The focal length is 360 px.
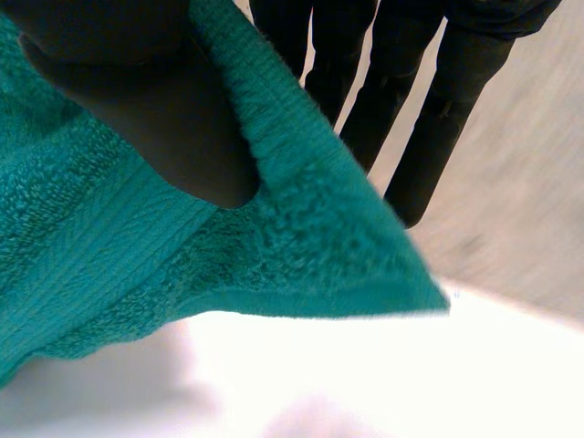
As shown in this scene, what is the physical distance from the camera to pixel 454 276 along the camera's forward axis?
1.806ft

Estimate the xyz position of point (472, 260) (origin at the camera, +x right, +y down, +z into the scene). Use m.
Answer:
(0.274, 0.067, 0.534)

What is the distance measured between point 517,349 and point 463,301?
103 mm

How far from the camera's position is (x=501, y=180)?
19.60 inches

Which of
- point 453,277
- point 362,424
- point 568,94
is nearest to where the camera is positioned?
point 362,424

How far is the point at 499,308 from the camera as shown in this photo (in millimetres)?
505

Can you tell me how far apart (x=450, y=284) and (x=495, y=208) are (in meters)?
0.132

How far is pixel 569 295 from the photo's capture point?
48.3 cm

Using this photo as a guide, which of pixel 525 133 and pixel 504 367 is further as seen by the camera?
pixel 525 133

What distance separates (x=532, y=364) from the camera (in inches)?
15.33

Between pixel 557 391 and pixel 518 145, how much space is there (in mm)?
302

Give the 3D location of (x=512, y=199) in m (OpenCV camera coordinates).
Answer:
(0.311, -0.023, 0.496)

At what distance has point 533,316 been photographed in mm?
500

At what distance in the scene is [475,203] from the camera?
519 mm

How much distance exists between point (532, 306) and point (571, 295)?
0.049 m

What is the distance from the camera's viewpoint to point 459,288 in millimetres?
547

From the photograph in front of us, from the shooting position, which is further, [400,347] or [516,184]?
[516,184]
